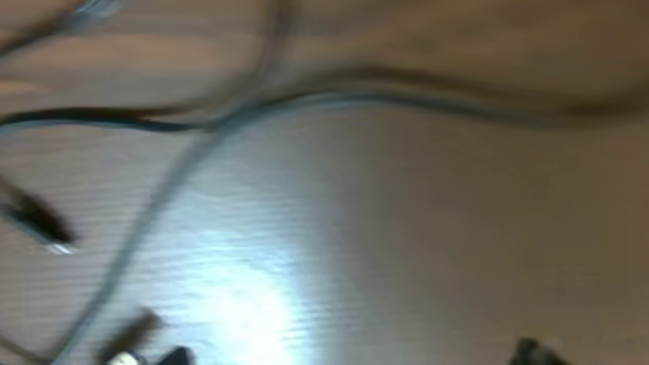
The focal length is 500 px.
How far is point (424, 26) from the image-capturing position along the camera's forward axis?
0.21 meters

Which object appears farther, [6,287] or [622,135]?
[6,287]

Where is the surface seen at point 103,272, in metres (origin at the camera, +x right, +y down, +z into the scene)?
(-0.106, 0.043, 0.241)

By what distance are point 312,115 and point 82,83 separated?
0.10 meters

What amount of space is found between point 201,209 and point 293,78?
0.07m

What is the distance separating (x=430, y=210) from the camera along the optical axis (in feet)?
0.76

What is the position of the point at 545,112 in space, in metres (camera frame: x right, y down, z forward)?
(0.098, -0.031, 0.218)

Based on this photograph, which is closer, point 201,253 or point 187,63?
point 187,63

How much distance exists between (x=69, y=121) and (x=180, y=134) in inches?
1.86

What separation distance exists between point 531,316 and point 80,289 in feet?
0.74

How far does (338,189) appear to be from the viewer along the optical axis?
0.750 feet

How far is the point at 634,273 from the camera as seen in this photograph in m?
0.24

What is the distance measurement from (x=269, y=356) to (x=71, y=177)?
129mm

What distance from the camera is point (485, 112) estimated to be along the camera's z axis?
21.8 cm

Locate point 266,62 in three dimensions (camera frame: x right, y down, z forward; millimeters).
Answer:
(-24, -50, 212)

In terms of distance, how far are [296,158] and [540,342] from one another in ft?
0.53

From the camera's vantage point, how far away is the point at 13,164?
0.23 metres

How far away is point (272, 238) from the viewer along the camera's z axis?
0.774 ft

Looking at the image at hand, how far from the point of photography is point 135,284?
243 mm

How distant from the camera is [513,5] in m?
0.20
